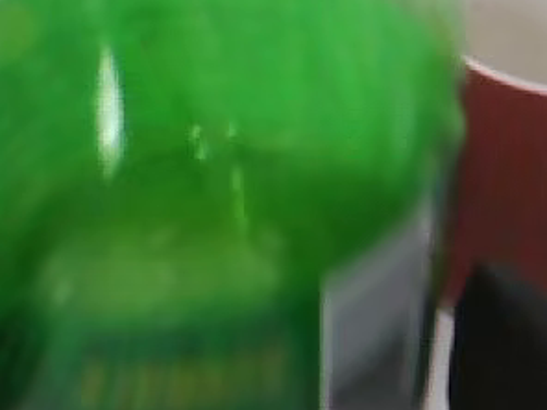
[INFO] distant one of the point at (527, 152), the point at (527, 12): point at (527, 12)
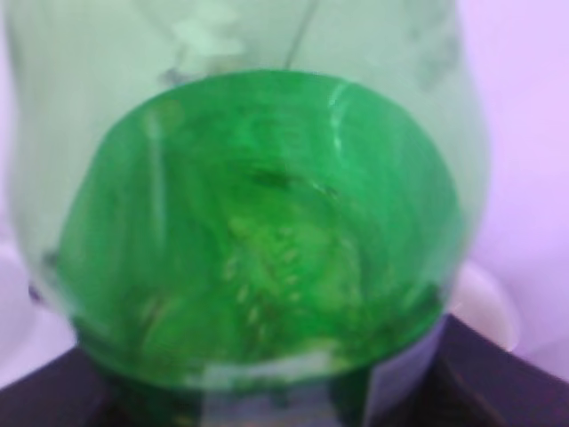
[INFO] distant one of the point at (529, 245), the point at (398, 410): point at (529, 245)
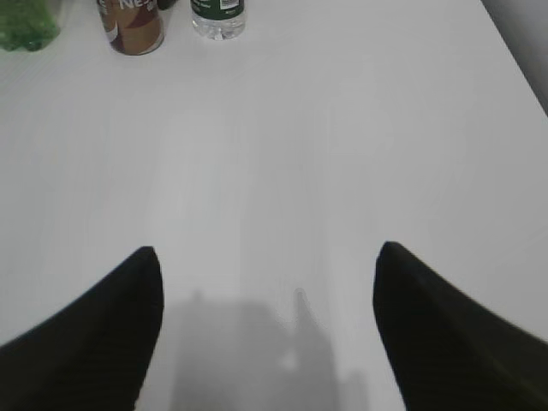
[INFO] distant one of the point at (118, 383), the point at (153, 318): point at (153, 318)
